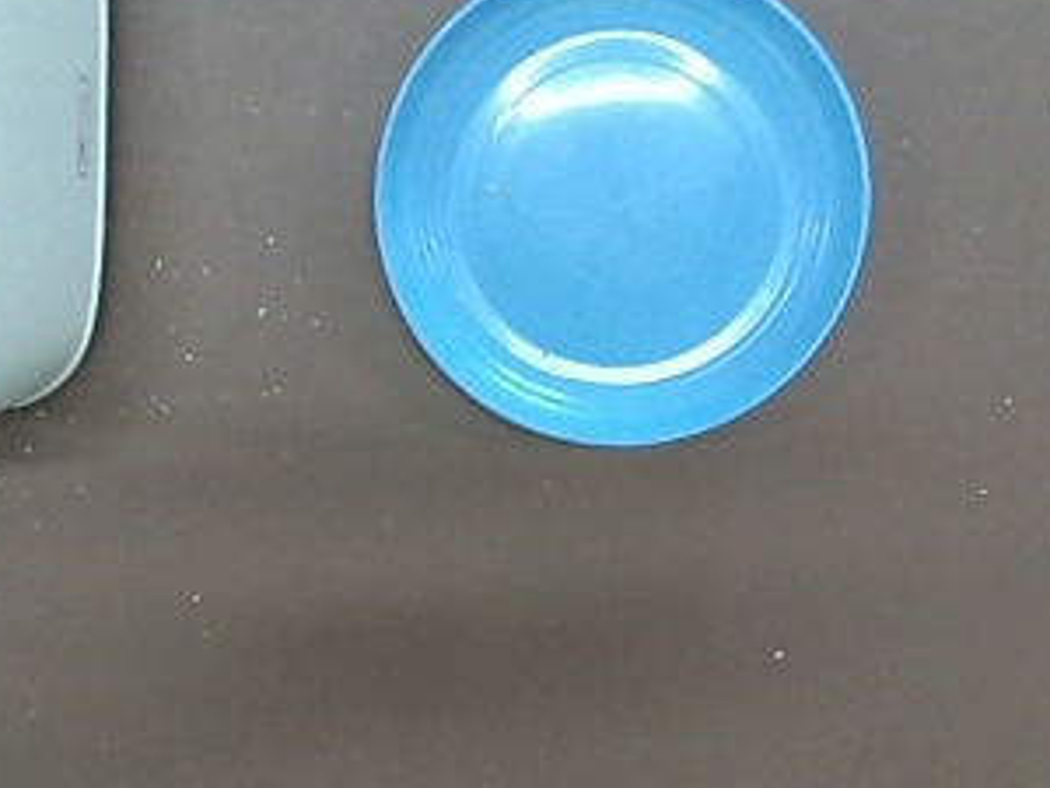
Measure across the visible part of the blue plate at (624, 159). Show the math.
Actual span ≈ 19.8 cm
Opposite edges: (376, 196), (869, 196)
Apparent span = 869 − 376 = 493 px
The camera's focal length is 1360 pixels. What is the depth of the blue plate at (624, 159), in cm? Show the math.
Distance from the camera = focal length × actual span / apparent span = 1360 × 19.8 / 493 = 54.6 cm
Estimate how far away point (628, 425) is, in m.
0.562
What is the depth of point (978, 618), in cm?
60.3
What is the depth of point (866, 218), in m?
0.544
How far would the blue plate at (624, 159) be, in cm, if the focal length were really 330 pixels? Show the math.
Distance from the camera = focal length × actual span / apparent span = 330 × 19.8 / 493 = 13.3 cm
